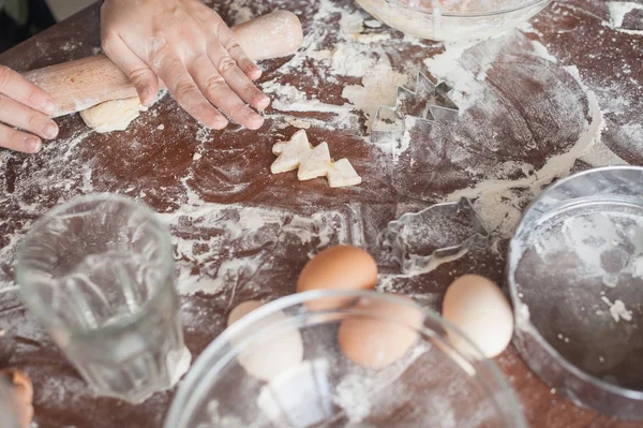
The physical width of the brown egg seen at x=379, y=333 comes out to 45 mm.
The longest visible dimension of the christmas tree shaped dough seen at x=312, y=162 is 71 mm.
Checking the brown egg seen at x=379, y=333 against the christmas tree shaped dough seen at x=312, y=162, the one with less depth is the brown egg.
